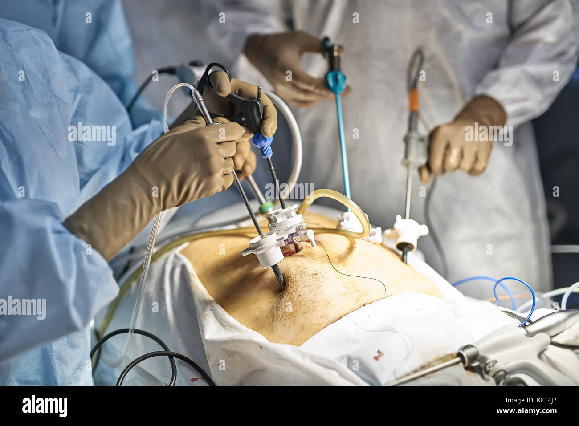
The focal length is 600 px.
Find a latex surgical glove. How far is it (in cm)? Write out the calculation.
Pixel: (157, 183)
Edges: (79, 237), (241, 127)
Apparent size = sqrt((241 - 79)**2 + (237 - 127)**2) = 196 px
Real size ~ 24.4 cm
Depth = focal length * real size / apparent size = 600 * 24.4 / 196 = 74.7 cm
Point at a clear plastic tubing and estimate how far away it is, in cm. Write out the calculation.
Pixel: (151, 240)
Edges: (116, 365), (181, 83)
Apparent size = sqrt((181 - 116)**2 + (365 - 83)**2) = 289 px
Real size ~ 41.3 cm
Depth = focal length * real size / apparent size = 600 * 41.3 / 289 = 85.7 cm
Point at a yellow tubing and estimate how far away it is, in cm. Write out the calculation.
Pixel: (244, 231)
Edges: (103, 319), (355, 203)
Apparent size = sqrt((355 - 103)**2 + (319 - 203)**2) = 277 px
Real size ~ 42.9 cm
Depth = focal length * real size / apparent size = 600 * 42.9 / 277 = 92.9 cm
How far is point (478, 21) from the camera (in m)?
1.249
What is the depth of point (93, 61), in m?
1.111
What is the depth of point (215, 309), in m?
0.826
